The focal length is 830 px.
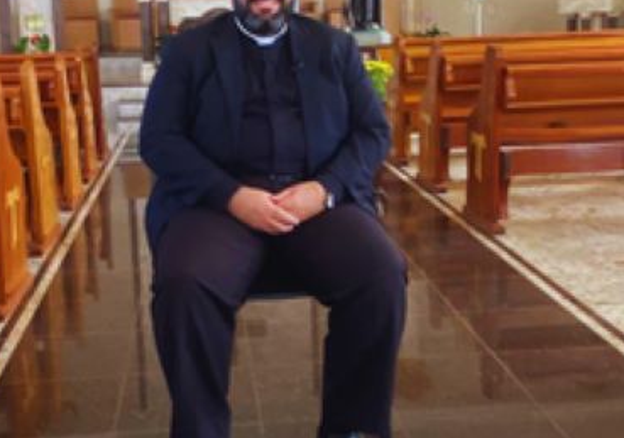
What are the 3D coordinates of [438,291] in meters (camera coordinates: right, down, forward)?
(0.51, 0.29, 3.53)

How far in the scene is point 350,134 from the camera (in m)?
2.32

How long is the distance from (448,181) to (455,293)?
198 cm

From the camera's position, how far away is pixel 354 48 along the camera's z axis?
2342 millimetres

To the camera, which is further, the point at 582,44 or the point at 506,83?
the point at 582,44

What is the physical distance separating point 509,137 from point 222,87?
96.4 inches

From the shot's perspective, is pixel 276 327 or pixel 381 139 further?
pixel 276 327

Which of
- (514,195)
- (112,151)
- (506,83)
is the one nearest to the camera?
(506,83)

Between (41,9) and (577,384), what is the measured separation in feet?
21.5

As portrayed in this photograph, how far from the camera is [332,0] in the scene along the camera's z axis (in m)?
11.8

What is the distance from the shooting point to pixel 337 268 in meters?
2.05

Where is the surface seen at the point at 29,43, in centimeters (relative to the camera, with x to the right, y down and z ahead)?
(-263, -164, 748)

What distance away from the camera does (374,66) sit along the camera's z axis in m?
5.22

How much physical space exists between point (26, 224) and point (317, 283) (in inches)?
91.0

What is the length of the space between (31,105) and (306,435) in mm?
2213

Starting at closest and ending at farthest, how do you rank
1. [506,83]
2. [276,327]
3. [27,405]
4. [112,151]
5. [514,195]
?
1. [27,405]
2. [276,327]
3. [506,83]
4. [514,195]
5. [112,151]

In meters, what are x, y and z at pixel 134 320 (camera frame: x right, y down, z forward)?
(-0.69, 0.39, 3.24)

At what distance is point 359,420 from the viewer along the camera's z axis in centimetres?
209

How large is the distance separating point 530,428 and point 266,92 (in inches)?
47.1

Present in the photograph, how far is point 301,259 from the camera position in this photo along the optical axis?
2110 millimetres

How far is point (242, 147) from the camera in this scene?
225 centimetres

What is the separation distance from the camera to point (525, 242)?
13.6 feet

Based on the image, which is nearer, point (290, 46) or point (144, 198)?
point (290, 46)
